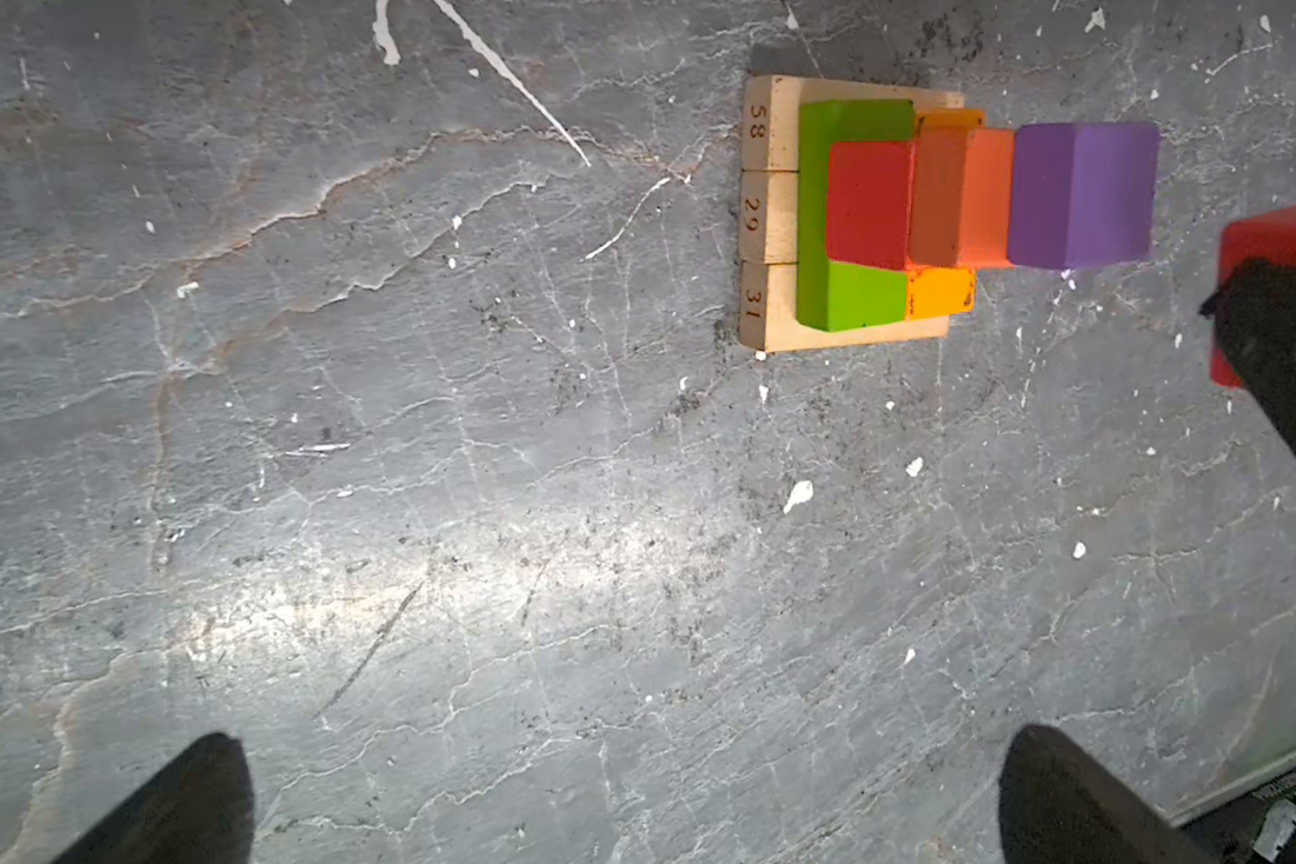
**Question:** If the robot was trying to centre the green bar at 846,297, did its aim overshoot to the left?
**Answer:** yes

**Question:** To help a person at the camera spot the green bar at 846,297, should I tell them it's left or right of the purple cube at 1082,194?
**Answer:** left

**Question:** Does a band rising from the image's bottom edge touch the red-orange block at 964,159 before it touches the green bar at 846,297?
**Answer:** no

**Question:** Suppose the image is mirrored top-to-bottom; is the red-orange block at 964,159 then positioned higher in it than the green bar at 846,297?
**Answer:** no

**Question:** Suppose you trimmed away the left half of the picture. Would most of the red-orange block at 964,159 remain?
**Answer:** yes

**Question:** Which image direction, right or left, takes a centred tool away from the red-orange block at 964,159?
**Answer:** left

